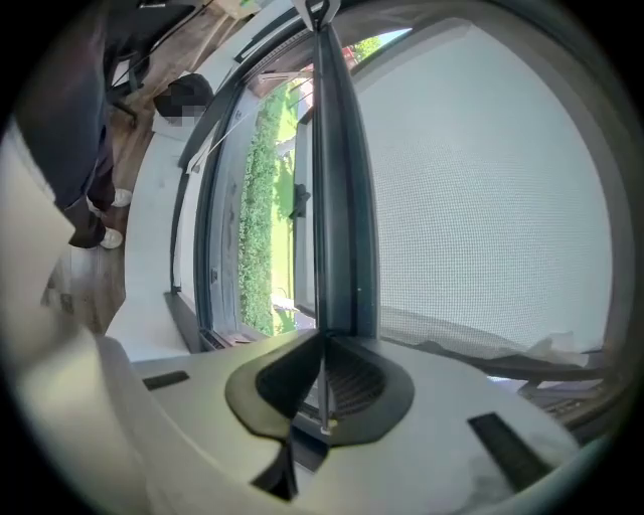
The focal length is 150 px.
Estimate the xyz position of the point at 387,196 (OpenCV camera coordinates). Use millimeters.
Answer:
(143, -127, 306)

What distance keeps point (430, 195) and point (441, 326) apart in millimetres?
237

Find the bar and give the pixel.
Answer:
(342, 200)

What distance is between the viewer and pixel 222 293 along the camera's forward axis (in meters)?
0.342

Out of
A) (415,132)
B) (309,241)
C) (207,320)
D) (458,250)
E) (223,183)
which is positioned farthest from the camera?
(309,241)

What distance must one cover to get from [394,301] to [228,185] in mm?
508

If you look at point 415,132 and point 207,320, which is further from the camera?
point 207,320

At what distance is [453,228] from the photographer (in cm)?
21.0

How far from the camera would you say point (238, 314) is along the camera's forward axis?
39.0 centimetres

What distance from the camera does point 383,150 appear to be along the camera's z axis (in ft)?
1.008

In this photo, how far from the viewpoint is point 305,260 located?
1.745 feet

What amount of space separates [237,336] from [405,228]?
1.565ft

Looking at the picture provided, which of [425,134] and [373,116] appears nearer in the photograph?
[425,134]

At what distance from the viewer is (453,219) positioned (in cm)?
20.9

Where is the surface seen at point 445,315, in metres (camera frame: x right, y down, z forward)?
(0.213, 0.106, 0.212)

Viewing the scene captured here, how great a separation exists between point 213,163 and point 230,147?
0.086m

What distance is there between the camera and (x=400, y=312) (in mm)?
274

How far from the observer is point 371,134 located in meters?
0.328
